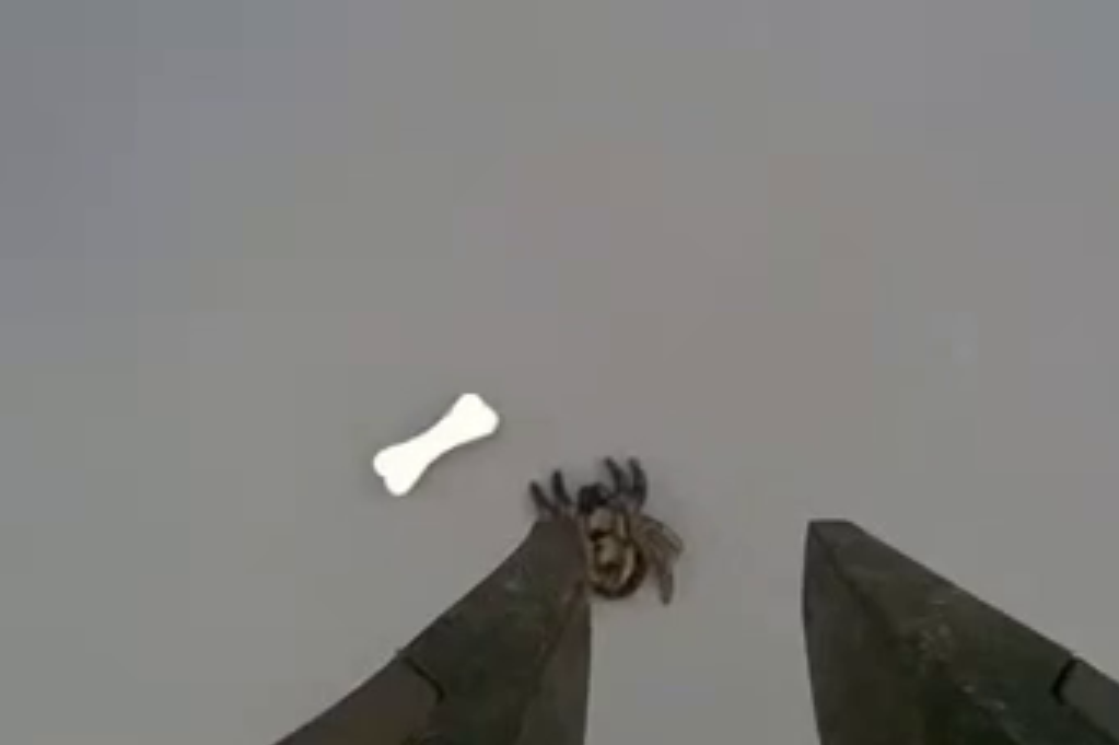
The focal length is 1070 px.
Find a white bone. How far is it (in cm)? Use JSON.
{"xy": [467, 425], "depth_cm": 21.1}
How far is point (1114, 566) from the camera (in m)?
0.21
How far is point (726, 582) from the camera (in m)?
0.21
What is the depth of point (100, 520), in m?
0.20
